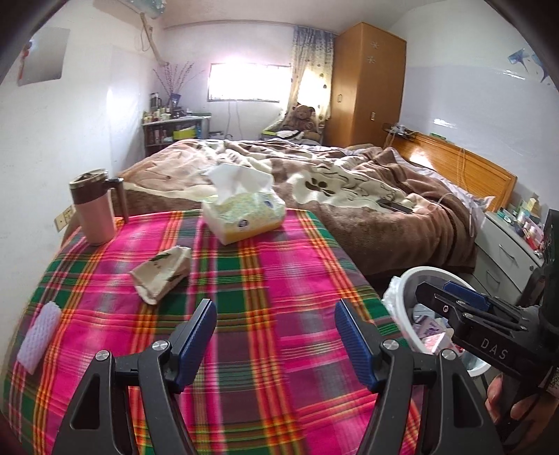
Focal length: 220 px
Query: Where in the image do you see a plaid-covered table, and how far from the camera (in centimetres)?
Result: column 280, row 280, 30 centimeters
Query: What's the camera depth reading for the tissue box? (in centimetres) Digits only.
Result: 34
Query: Give me the range from the camera to point column 218, row 258. (in centimetres) Digits only.
Result: 32
Query: Say the depth of the brown blanket at pixel column 367, row 196. (in centimetres) Digits only.
Result: 85
Query: Where in the image can you see the pink lidded mug?
Result: column 94, row 207
Query: how far apart point column 136, row 301 and point column 296, row 314
(in centimetres) Digits only.
Result: 21
